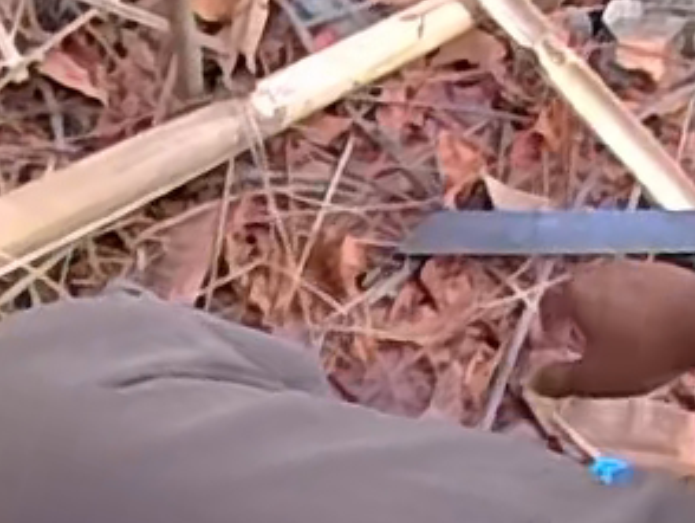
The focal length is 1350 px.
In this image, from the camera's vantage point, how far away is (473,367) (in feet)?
2.94

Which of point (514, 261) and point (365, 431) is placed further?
point (514, 261)

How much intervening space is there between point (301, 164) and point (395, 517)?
51.7cm

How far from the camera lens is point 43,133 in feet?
3.10

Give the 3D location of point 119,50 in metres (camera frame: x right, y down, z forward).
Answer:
(-0.161, -0.148, 0.949)

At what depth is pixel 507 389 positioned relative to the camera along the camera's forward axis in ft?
2.87

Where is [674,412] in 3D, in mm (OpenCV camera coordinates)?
(211, 97, 870)

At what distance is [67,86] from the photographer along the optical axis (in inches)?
36.85

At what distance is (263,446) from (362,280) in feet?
1.62

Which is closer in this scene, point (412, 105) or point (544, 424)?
point (544, 424)

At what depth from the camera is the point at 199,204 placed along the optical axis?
0.90 metres

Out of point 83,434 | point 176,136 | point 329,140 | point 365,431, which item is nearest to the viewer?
point 83,434

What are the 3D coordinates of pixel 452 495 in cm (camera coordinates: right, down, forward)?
(3.5, 7.7, 44.9)

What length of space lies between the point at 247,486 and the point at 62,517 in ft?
0.18

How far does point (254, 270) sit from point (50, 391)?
0.47 meters

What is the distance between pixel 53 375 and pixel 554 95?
618mm

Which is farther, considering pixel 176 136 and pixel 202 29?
pixel 202 29

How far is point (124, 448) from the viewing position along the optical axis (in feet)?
1.32

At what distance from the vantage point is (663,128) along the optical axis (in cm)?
98.1

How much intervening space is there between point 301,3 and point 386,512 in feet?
2.01

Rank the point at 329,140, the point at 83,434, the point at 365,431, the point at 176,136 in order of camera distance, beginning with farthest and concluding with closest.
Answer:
the point at 329,140 > the point at 176,136 > the point at 365,431 > the point at 83,434

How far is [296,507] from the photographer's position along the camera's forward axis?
41.9 centimetres

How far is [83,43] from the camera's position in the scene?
3.105 ft
